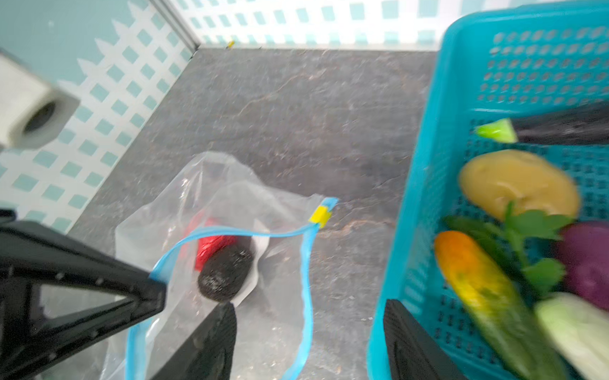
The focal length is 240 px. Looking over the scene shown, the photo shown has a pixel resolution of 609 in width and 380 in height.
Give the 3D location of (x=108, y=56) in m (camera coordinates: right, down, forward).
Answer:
(-0.481, -0.309, 0.585)

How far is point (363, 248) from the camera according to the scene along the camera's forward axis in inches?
11.81

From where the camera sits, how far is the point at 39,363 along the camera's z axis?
0.379ft

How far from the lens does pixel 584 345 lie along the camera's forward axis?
0.575 ft

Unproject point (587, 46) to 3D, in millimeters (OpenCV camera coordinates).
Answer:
(275, -130, 220)

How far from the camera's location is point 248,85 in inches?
20.41

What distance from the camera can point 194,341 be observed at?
72 mm

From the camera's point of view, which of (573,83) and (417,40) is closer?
(573,83)

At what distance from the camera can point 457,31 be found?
24.5 cm

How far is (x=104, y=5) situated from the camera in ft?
1.815

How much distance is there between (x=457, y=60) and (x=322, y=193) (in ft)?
0.720

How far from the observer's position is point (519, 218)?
19.0 centimetres

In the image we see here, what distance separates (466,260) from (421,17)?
374 mm

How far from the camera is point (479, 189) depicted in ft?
0.786

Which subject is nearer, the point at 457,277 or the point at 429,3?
the point at 457,277

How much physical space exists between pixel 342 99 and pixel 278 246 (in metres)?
0.253

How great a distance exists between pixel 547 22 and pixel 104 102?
83.2 centimetres

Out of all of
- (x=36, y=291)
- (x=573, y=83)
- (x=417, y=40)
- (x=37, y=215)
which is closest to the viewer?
(x=36, y=291)

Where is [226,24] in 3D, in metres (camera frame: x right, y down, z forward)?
(-0.201, -0.402, 0.609)

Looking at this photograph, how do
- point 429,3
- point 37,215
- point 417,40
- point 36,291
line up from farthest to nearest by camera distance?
1. point 37,215
2. point 417,40
3. point 429,3
4. point 36,291

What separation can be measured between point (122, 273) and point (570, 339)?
0.309 meters

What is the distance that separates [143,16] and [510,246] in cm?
87.2
